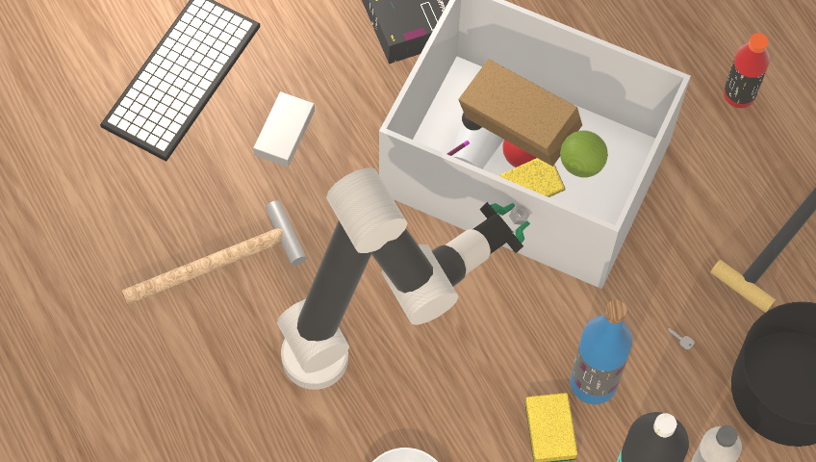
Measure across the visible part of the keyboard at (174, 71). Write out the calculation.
Actual size ≈ 13.1 cm
Endpoints: (150, 54), (211, 96)
Apparent size = sqrt((211 - 150)^2 + (96 - 54)^2) = 74 px
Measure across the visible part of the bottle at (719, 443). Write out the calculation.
Actual size ≈ 6.1 cm
Endpoints: (700, 443), (741, 443)
Apparent size = 741 - 700 = 41 px
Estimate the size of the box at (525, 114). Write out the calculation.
Actual size ≈ 17.8 cm
Endpoints: (470, 83), (566, 137)
Apparent size = sqrt((566 - 470)^2 + (137 - 83)^2) = 110 px
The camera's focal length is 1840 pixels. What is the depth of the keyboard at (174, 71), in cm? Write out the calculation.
Distance = focal length * actual size / apparent size = 1840 * 13.1 / 74 = 325.7 cm
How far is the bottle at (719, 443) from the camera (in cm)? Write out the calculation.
Distance = focal length * actual size / apparent size = 1840 * 6.1 / 41 = 273.8 cm
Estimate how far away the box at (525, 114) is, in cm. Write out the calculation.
Distance = focal length * actual size / apparent size = 1840 * 17.8 / 110 = 297.7 cm
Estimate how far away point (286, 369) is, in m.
2.877
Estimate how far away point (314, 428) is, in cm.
286.9
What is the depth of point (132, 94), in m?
3.093
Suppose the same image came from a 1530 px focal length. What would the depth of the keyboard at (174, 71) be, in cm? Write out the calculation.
Distance = focal length * actual size / apparent size = 1530 * 13.1 / 74 = 270.9 cm
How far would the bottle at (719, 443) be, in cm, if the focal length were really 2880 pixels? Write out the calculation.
Distance = focal length * actual size / apparent size = 2880 * 6.1 / 41 = 428.5 cm
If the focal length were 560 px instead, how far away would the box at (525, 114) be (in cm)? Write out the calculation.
Distance = focal length * actual size / apparent size = 560 * 17.8 / 110 = 90.6 cm
